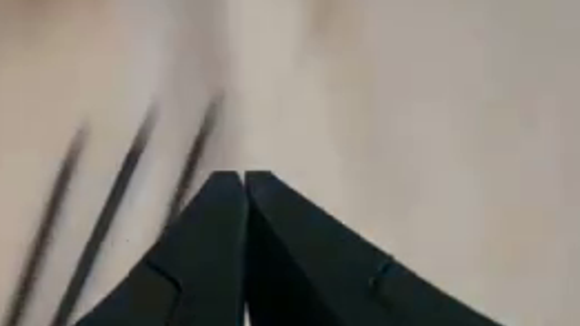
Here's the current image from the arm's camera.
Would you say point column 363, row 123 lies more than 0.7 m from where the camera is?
no
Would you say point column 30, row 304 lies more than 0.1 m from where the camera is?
yes
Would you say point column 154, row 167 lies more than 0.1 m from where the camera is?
yes
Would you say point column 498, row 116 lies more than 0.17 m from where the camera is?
yes
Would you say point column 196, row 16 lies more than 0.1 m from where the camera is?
yes
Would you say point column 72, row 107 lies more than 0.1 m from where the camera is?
yes
